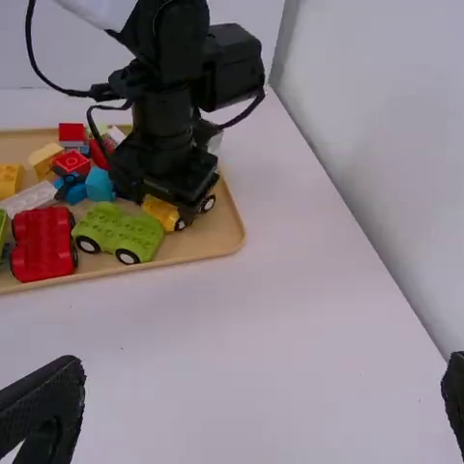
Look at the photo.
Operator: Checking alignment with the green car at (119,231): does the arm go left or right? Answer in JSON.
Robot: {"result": "left"}
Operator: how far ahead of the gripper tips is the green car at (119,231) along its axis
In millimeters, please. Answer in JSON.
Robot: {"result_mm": 328}
